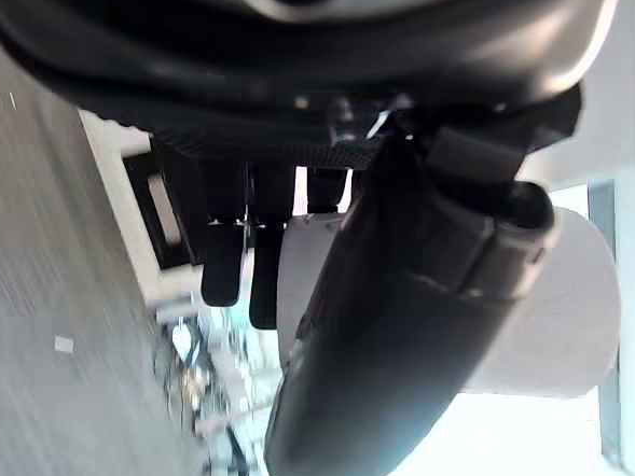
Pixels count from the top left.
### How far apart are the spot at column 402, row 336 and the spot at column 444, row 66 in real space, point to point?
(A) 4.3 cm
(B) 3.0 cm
(A) 4.3 cm

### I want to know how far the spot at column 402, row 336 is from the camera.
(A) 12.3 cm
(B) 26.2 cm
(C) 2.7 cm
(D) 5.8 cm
(D) 5.8 cm

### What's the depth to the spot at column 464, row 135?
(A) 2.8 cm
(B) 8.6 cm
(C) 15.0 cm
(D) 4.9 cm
(D) 4.9 cm

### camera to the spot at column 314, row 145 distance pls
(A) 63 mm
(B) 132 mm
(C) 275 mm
(A) 63 mm

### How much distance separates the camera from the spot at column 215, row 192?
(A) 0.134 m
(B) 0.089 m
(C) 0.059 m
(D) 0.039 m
(A) 0.134 m

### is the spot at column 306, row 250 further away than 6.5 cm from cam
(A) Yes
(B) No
(A) Yes

